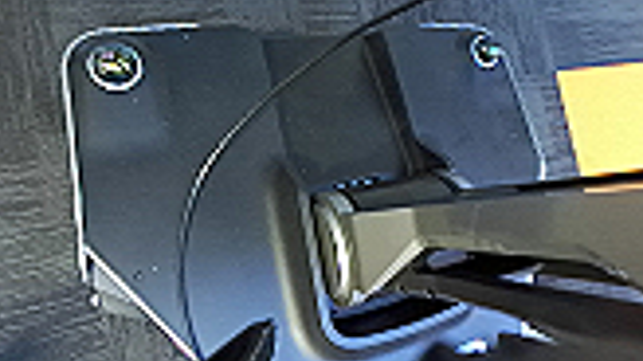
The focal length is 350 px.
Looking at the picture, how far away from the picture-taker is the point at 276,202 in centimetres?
40.8

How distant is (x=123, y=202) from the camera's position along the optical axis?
0.369 m

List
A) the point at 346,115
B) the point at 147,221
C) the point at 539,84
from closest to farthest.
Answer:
1. the point at 147,221
2. the point at 346,115
3. the point at 539,84

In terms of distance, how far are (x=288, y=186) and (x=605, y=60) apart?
4.214ft

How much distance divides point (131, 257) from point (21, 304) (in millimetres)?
373

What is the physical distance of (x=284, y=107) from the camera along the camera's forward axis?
19.37 inches

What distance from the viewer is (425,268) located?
0.931 ft

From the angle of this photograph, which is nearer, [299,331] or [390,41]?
[299,331]

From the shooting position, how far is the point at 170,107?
410 millimetres

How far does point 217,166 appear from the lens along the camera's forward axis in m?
0.409

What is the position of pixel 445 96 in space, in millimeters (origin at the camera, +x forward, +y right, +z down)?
(545, 189, -129)

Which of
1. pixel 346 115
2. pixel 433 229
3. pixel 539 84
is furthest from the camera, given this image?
pixel 539 84

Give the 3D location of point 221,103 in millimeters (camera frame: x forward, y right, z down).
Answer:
(431, -123, -94)

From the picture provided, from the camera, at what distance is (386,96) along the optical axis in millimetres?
542

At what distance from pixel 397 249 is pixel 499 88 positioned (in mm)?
434

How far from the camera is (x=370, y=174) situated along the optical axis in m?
0.497

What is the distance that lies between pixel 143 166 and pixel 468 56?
1.686 ft

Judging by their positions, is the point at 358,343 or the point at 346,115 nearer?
the point at 358,343

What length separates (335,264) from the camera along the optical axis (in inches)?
14.05

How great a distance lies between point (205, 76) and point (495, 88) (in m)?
0.455

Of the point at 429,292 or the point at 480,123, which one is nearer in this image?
the point at 429,292

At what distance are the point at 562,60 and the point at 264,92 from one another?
1065 mm

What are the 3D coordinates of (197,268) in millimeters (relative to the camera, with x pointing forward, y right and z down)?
(374, -133, 95)
